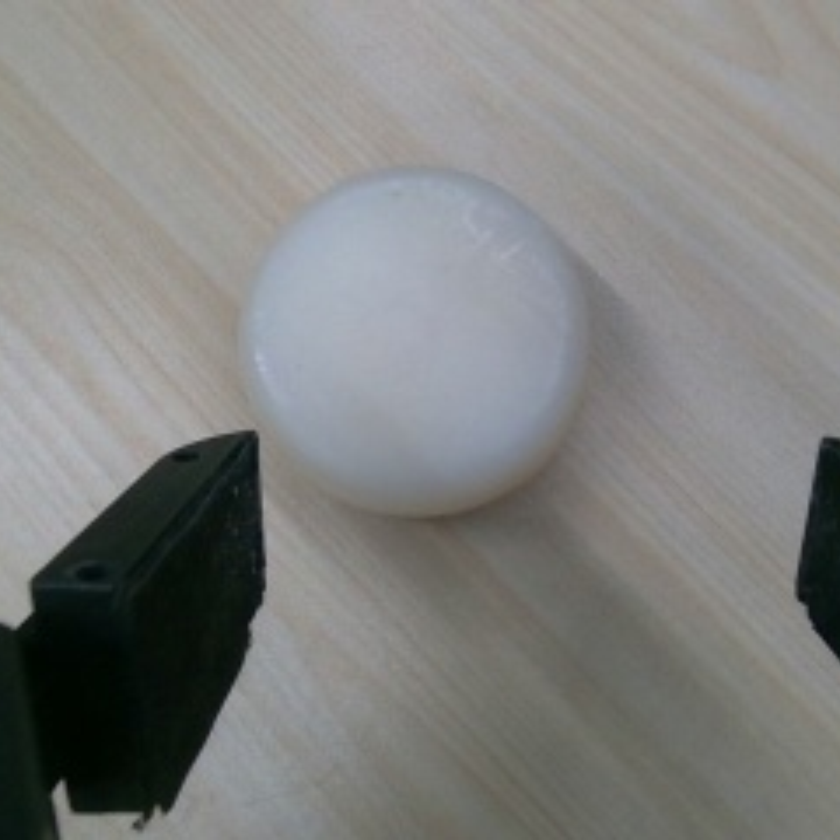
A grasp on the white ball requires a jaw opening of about 6 cm.
